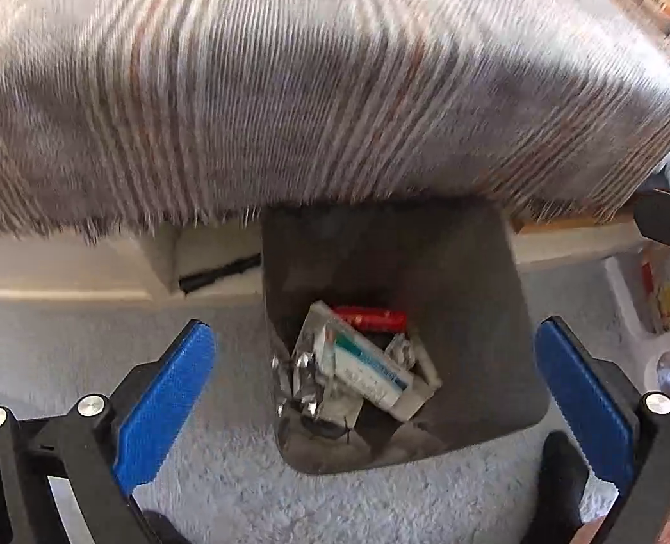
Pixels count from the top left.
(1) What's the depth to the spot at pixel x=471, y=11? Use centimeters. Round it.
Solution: 16cm.
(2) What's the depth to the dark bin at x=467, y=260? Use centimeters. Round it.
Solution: 32cm.
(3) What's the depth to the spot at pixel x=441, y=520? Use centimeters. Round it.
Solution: 41cm.
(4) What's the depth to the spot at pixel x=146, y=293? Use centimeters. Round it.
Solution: 42cm.
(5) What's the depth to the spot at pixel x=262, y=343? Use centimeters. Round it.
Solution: 46cm.
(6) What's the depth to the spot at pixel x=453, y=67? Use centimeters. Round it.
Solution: 16cm.
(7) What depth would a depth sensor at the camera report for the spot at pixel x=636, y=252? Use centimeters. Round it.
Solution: 58cm.
